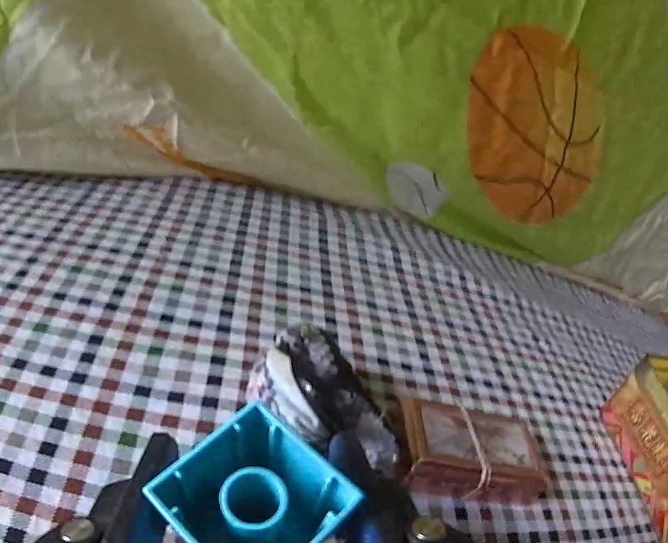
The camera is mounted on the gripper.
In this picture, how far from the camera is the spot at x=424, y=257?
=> 34.2 cm.
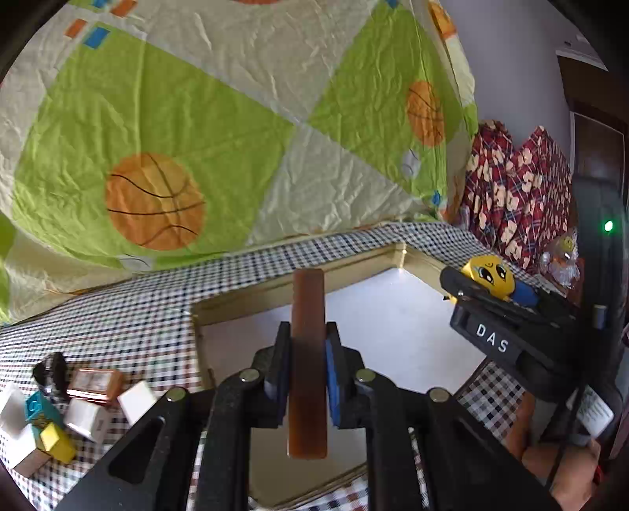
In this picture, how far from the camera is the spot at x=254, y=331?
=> 24.5 cm.
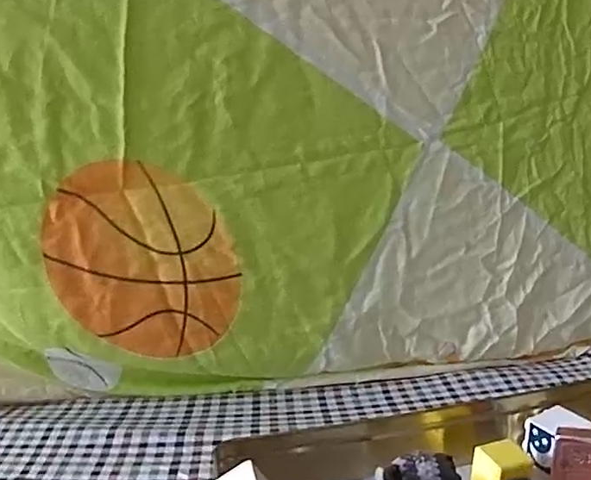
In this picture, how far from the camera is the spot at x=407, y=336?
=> 45.1 cm.
